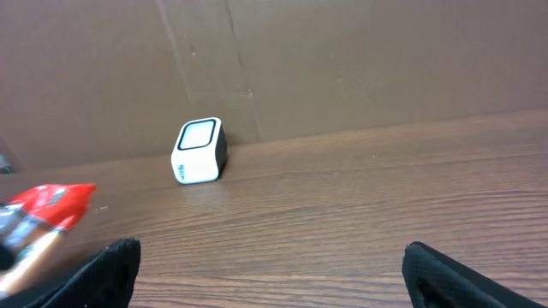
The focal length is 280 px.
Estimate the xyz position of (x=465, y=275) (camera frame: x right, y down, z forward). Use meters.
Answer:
(0.048, 0.030, 0.068)

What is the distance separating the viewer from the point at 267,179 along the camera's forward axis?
1.661 ft

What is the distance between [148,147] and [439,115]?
2.307 ft

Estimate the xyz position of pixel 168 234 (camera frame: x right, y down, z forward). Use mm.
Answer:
(-156, 124, 418)

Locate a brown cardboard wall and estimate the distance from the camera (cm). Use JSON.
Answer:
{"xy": [342, 60], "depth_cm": 56.1}

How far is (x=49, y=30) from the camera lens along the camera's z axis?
0.636 meters

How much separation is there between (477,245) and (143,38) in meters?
0.687

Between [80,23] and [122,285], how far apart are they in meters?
0.732

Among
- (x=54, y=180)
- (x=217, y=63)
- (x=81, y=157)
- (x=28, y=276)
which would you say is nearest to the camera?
(x=28, y=276)

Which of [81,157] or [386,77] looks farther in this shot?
[81,157]

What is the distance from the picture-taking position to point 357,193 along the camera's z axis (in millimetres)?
416

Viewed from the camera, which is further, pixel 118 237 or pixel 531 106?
pixel 531 106

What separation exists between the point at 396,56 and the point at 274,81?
0.250 meters

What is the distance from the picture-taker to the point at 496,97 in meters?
0.546

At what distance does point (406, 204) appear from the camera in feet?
1.226

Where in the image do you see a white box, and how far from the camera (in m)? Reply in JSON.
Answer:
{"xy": [199, 151], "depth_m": 0.525}

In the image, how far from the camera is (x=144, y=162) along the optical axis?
2.290ft

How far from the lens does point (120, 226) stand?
46.3cm

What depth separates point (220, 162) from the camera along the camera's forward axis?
55.4cm
